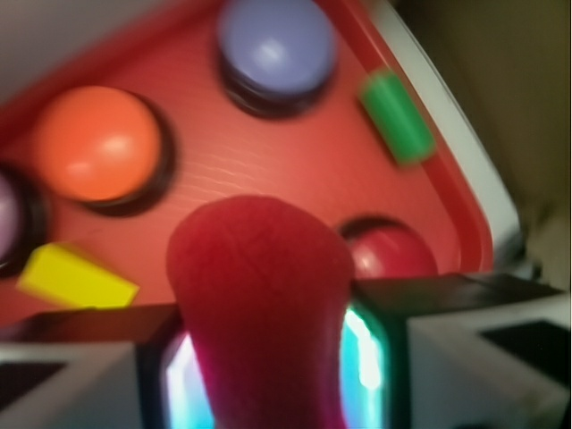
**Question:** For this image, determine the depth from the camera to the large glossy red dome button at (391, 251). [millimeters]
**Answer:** Maybe 192 millimeters.

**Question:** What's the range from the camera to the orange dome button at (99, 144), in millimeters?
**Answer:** Roughly 172 millimeters.

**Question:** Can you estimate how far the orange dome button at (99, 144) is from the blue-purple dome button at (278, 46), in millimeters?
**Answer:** They're about 128 millimeters apart.

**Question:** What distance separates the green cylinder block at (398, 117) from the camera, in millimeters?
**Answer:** 206 millimeters.

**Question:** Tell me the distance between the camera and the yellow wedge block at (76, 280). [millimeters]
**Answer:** Looks like 193 millimeters.

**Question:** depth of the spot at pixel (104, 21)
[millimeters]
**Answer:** The depth is 209 millimeters.

